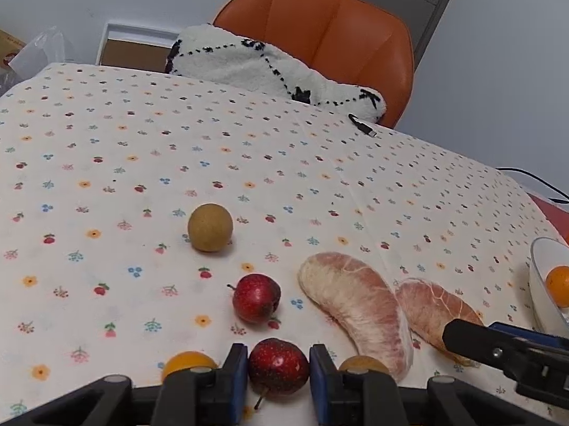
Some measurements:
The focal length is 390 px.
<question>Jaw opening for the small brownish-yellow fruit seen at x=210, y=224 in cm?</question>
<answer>About 2.5 cm, judging by the image.</answer>
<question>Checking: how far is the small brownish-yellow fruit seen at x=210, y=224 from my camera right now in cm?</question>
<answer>The depth is 20.7 cm.</answer>
